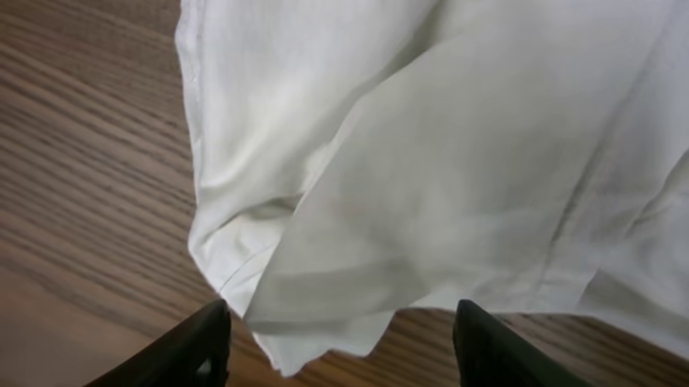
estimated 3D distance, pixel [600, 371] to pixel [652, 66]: 14.3 cm
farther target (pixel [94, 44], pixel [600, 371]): pixel [600, 371]
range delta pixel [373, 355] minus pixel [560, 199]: 4.7 cm
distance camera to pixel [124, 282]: 17.3 cm
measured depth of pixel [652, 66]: 11.4 cm
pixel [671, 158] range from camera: 12.3 cm
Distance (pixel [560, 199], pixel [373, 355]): 11.5 cm
